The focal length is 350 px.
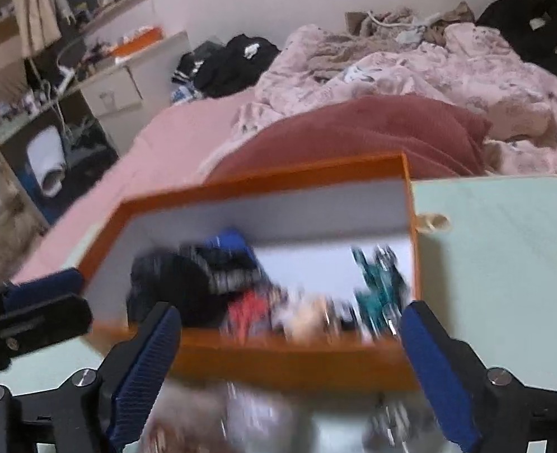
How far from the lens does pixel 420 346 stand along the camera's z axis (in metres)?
0.092

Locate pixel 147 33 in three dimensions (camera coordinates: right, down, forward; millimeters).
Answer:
(-603, -867, 1319)

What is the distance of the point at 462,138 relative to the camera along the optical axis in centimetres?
34.0

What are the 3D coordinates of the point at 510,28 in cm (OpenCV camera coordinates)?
(71.8, -61.3, 76.7)

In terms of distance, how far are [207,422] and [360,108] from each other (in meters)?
0.355

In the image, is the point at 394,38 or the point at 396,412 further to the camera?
the point at 394,38

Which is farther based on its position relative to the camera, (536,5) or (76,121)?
(76,121)

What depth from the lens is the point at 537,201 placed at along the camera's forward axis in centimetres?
21.4

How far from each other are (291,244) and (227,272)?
0.075 m

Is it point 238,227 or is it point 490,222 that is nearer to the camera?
point 490,222

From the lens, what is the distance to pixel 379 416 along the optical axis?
159 millimetres

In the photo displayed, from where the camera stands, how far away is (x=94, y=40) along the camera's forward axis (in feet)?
5.188

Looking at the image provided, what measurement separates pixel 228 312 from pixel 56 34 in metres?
2.029

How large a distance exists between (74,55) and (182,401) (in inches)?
82.43

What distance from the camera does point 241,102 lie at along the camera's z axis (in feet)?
3.754

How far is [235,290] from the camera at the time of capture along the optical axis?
20.9cm

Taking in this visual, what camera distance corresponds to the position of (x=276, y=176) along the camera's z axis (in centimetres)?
23.7

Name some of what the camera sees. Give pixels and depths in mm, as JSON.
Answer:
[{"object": "table", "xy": [542, 260], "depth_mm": 182}, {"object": "black scrunchie", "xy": [173, 283], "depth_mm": 189}]
